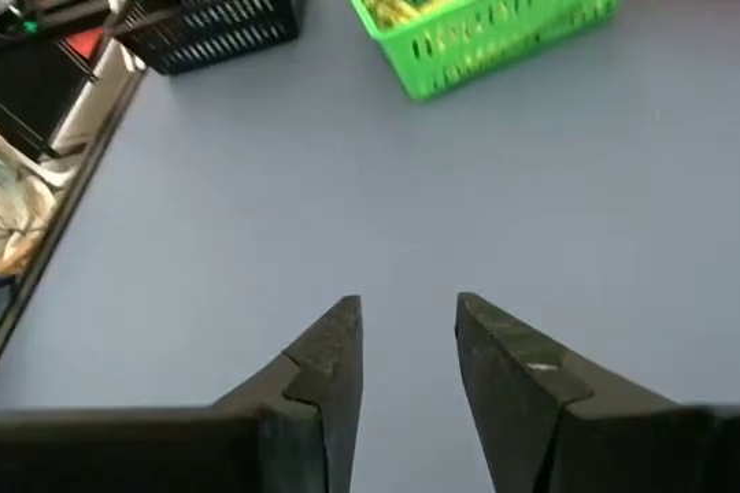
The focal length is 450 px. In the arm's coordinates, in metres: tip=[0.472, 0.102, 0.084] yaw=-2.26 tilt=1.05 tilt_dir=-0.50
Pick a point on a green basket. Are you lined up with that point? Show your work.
Green basket: at (477, 34)
Going straight down, the gripper lands at: (458, 416)
Gap right in the picture ≈ 0.040 m
Gap up in the picture ≈ 0.178 m
Picture right, in the arm's axes = (cos(yaw), sin(yaw)) = (cos(-2.26), sin(-2.26)) = (-0.636, -0.772)
Picture up, in the arm's axes = (-sin(yaw), cos(yaw)) = (0.772, -0.636)
Move = gap right * picture right + gap up * picture up = 0.040 * (-0.636, -0.772) + 0.178 * (0.772, -0.636) = (0.112, -0.144) m
Goal = tip + move = (0.472, 0.102) + (0.112, -0.144) = (0.584, -0.042) m
Length of the move = sqrt(0.112^2 + (-0.144)^2) = 0.182 m
Lined up (within 0.02 m)? 0.182 >= 0.02, so no
